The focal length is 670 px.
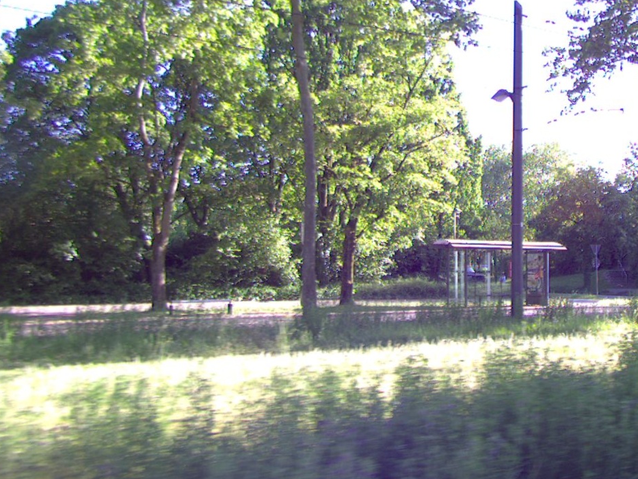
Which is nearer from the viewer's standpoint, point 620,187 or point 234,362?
point 234,362

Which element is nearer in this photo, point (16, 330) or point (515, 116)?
point (16, 330)

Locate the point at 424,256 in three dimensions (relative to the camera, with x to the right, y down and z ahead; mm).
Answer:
(6426, 1025, 40077)

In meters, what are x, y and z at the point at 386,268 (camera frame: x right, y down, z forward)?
(3.95, 1.62, 38.47)

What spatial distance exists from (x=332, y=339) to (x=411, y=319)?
98.5 inches

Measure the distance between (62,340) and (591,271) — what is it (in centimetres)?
5516

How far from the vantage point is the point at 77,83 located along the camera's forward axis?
2470cm

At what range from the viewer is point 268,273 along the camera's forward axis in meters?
33.5

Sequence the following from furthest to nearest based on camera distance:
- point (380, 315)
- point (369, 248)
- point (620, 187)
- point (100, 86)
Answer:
point (620, 187), point (369, 248), point (100, 86), point (380, 315)

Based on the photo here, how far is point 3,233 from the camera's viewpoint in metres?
29.5

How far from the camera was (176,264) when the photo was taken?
3603 centimetres

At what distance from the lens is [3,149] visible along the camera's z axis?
34.5m

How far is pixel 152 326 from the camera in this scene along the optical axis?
13.0 metres

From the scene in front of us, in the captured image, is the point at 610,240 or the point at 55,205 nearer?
the point at 55,205

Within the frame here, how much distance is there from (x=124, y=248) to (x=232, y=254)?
4382 mm

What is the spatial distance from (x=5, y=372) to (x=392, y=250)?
33.2 m

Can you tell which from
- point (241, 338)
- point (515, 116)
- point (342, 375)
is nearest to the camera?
point (342, 375)

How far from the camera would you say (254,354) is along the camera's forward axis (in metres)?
10.2

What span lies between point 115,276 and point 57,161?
12017 mm

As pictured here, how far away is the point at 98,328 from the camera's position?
1200 centimetres

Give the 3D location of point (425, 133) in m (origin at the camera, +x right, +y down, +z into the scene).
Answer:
(4.55, -4.28, 28.20)

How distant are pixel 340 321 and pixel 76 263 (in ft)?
62.4

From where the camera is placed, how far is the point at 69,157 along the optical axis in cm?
2259
